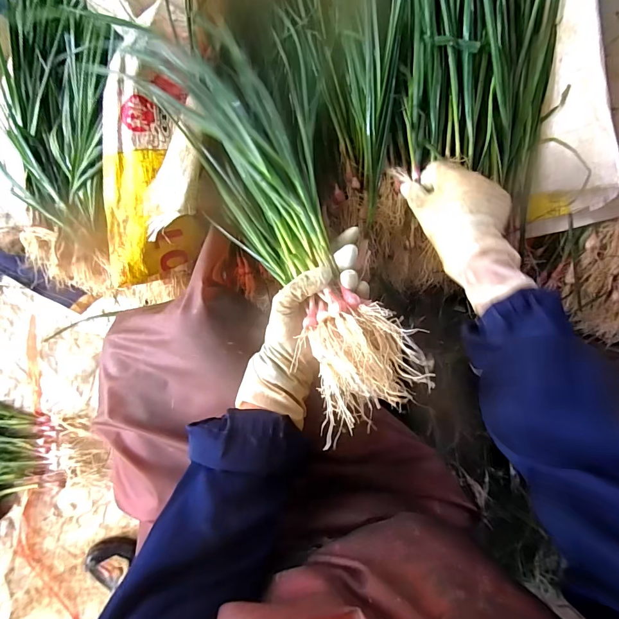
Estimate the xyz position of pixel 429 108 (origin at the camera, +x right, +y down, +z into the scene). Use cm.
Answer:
(15.0, -24.9, 45.4)

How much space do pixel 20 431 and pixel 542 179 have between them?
3.371ft

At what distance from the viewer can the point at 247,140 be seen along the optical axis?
15.14 inches

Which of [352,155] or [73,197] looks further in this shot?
[73,197]

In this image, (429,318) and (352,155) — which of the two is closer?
(352,155)

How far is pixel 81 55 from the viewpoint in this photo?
496mm

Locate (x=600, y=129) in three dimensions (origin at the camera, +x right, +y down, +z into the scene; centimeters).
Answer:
(34.7, -21.5, 43.6)

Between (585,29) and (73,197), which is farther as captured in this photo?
(73,197)

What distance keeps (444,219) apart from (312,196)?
0.454 feet

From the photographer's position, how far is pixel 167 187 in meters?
0.428

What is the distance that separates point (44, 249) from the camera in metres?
0.667

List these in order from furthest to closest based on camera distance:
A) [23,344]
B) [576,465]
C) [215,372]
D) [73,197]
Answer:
[23,344], [73,197], [215,372], [576,465]

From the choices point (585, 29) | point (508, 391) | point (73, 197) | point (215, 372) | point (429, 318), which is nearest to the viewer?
point (508, 391)

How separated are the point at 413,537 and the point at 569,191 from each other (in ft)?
1.570

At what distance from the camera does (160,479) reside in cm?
41.5

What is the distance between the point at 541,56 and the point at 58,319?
0.939 meters

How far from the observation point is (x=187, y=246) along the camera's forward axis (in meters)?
0.542

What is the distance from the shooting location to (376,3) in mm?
424

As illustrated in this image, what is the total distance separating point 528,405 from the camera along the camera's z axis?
0.311 meters

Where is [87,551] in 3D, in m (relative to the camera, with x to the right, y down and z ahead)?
(-0.443, 0.483, 0.729)

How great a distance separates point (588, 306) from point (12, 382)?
41.64 inches

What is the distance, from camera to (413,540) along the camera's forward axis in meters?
0.281

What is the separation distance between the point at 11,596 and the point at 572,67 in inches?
49.43
